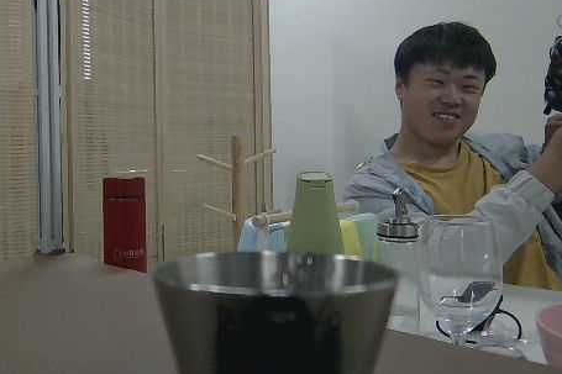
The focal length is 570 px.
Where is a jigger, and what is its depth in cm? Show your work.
Pixel: (274, 332)
Edges: (174, 355), (376, 355)
Span in the image = 376 − 174 = 202 px
True span ≈ 8.2 cm
Distance from the camera = focal length × true span / span in the image = 570 × 8.2 / 202 = 23.1 cm
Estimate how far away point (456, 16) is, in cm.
230.4
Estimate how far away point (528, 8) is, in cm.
212.9
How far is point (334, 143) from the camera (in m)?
2.690
